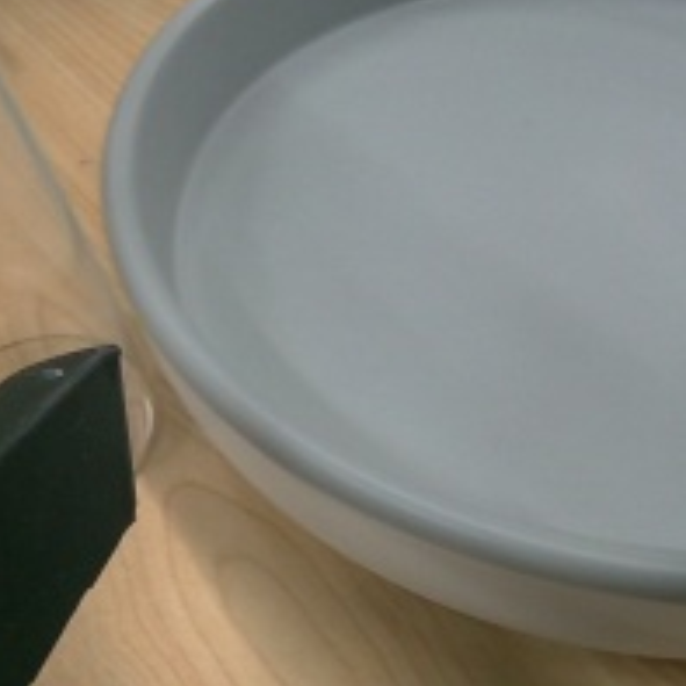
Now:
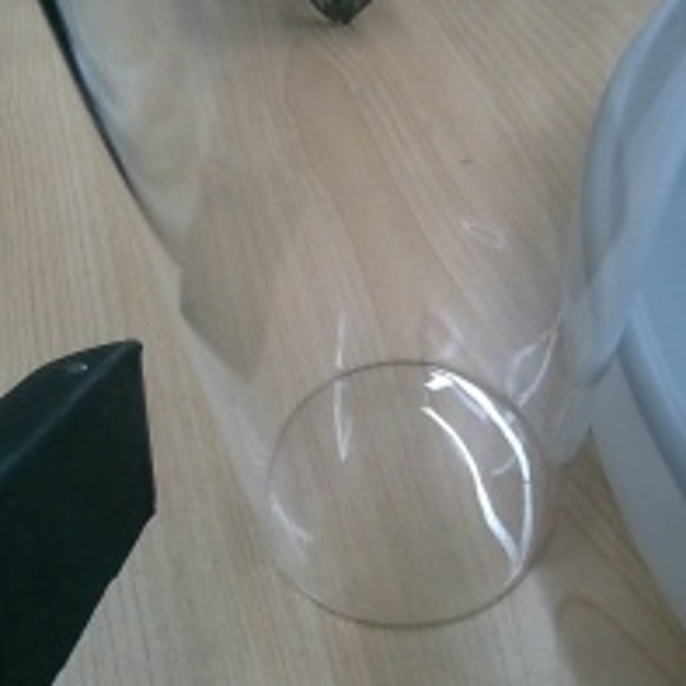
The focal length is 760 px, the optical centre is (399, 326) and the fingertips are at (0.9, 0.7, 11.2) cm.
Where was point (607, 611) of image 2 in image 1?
[210, 485]
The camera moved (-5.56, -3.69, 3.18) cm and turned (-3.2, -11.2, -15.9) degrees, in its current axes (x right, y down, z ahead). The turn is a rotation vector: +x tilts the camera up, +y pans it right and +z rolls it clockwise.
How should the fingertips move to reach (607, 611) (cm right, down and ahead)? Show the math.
In image 1: (210, 485)
Lens distortion: small
Corrected for the turn = (210, 485) rotated by (3.2, 11.2, 15.9) degrees = (333, 402)
Disparity in x = 333 − 607 = -274 px
Pixels from centre = 333 − 399 = -66 px
Depth = (focal length × move right − pixels from centre × move ahead) ÷ disparity = (760 × (-5.56) − (-66) × 3.18) ÷ (-274) = (-4225.6 − (-209.88)) ÷ (-274) = -4015.72 ÷ (-274) = 14.7 cm
Right of the camera = (x − centre x) × depth ÷ focal length = (607 − 399) × 14.7 ÷ 760 = 4.0 cm
Down from the camera = (y − centre y) × depth ÷ focal length = (611 − 326) × 14.7 ÷ 760 = 5.5 cm
From the fingertips = (right, down, depth) − fingertips = (4.0, 5.5, 14.7) − (0.9, 0.7, 11.2) = (3.1, 4.8, 3.5) cm
Would closing now pinch that exact spot? no
